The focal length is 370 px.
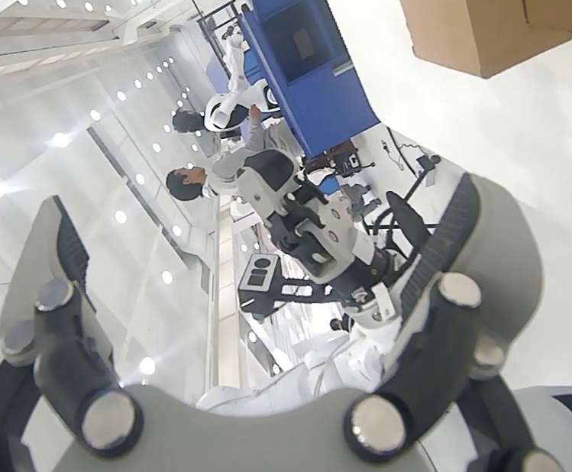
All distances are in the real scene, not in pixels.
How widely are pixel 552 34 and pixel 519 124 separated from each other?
0.14m

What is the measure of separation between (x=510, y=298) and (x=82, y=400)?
0.09 m

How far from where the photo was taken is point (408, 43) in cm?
47.5

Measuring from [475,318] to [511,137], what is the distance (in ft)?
1.26

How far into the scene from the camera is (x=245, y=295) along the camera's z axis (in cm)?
38.3

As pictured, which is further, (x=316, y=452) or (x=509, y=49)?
(x=509, y=49)

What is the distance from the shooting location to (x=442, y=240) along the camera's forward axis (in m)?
0.10

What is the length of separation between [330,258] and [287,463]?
0.27 m

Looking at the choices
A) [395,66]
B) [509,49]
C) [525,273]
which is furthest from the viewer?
[395,66]

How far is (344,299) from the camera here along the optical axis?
0.35 metres

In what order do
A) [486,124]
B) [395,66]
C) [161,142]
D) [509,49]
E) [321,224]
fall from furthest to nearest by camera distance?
[161,142] > [395,66] > [486,124] > [321,224] > [509,49]

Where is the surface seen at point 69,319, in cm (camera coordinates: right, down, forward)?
(-4.7, 1.9, 7.8)

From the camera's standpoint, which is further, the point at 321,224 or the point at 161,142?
the point at 161,142

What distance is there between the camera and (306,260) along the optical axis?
32.5 cm

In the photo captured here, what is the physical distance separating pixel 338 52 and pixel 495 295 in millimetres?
1442

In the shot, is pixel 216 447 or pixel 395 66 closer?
pixel 216 447

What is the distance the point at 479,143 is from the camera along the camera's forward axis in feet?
1.50

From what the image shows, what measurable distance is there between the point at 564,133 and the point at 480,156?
15.5cm

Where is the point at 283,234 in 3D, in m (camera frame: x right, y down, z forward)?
(0.002, -0.002, 0.321)

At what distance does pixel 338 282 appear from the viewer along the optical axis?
0.34 meters

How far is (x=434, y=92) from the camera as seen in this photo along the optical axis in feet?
1.59

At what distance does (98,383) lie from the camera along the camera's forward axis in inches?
2.78

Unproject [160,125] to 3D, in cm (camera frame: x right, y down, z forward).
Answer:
(-233.2, -213.3, 673.1)
